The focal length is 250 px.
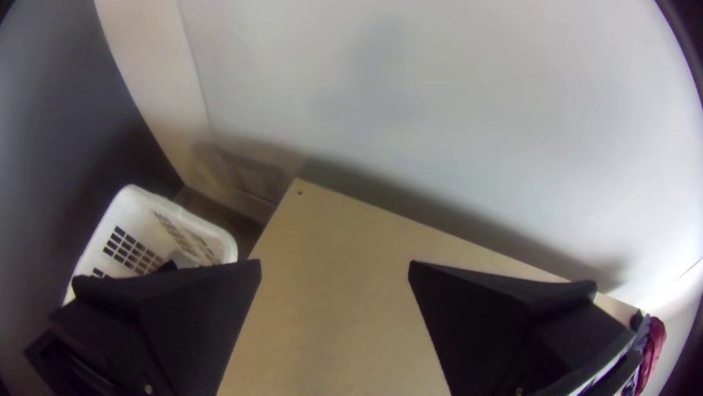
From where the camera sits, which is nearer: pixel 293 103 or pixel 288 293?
pixel 288 293

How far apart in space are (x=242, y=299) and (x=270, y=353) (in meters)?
0.282

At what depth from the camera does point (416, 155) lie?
0.453 m

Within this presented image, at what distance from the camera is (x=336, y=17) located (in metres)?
0.296

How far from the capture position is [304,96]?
45.1 centimetres

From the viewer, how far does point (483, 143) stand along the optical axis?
0.363 m

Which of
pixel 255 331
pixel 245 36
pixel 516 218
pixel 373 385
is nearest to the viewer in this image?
pixel 373 385

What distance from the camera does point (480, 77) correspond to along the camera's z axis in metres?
0.279

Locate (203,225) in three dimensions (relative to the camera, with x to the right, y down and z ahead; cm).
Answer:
(-21.5, 3.7, 38.0)

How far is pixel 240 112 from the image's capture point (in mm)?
566

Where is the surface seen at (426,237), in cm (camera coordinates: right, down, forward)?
(15.7, 5.9, 40.6)

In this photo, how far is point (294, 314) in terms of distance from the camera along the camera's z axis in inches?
13.27

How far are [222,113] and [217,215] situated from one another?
2.459 ft

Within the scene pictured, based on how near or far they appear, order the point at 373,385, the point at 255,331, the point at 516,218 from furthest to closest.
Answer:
the point at 516,218
the point at 255,331
the point at 373,385

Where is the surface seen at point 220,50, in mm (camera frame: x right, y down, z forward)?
(-238, -318, 421)

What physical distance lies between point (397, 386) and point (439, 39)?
1.572 ft

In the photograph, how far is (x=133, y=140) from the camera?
888 mm

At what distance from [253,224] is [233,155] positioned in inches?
19.66

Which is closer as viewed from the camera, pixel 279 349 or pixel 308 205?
pixel 279 349

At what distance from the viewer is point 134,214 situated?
484 millimetres

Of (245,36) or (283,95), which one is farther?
(283,95)

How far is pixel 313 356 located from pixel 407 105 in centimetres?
40.5

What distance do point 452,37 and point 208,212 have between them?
1.302 meters
